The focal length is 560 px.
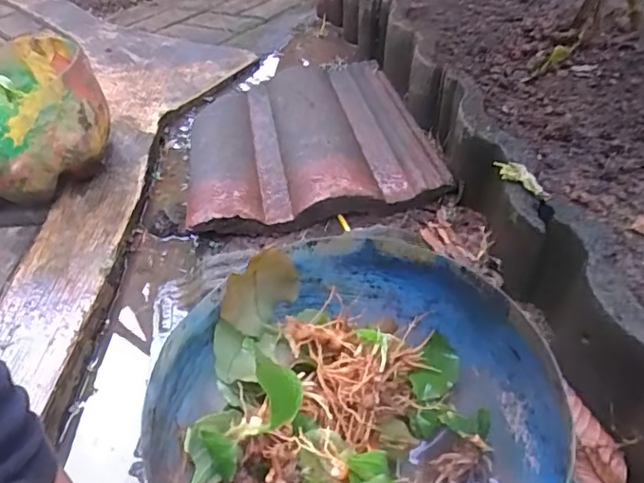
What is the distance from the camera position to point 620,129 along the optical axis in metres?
0.742

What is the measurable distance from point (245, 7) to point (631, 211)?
4.017ft

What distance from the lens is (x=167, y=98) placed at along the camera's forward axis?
1.037m

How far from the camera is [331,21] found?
4.467 feet

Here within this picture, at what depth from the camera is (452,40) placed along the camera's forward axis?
0.986m

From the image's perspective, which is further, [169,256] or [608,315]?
[169,256]

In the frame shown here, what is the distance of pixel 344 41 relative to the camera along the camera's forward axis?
1242mm

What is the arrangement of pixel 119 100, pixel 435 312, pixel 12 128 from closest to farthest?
pixel 435 312
pixel 12 128
pixel 119 100

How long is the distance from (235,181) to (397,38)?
382 millimetres

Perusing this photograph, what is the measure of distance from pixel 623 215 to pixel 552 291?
0.505 feet

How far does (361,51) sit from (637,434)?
896 mm

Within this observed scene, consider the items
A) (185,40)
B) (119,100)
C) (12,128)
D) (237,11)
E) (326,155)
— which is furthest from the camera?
(237,11)

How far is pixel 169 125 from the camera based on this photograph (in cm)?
96.1

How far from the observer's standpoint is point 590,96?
77.2cm

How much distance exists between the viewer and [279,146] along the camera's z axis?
81.3 centimetres

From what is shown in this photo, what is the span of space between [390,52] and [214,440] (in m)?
0.762

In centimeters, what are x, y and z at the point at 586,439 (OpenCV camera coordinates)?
(20.9, 15.7, 47.4)

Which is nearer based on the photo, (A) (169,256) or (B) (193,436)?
(B) (193,436)

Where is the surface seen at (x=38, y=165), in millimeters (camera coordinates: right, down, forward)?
(-357, -95, 679)

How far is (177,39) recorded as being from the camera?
1.301 m

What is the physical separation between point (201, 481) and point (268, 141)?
22.68 inches

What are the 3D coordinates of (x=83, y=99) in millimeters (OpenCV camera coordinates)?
(-313, -186, 706)
